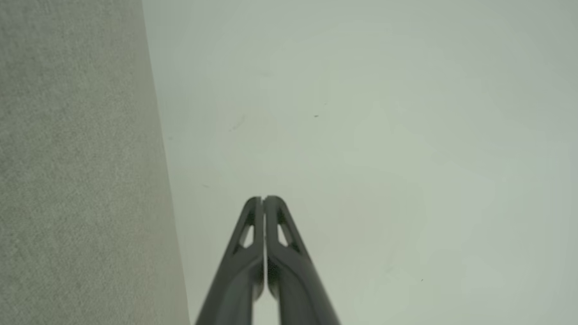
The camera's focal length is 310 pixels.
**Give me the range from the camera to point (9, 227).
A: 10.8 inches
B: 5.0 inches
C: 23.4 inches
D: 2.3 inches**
B

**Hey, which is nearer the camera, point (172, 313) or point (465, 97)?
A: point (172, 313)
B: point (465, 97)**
A

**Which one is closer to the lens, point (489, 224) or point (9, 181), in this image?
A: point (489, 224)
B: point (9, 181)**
B

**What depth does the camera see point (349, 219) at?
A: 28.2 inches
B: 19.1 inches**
A

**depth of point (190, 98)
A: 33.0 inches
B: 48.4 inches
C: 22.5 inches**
C

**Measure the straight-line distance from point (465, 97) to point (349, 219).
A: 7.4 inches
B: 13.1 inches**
B

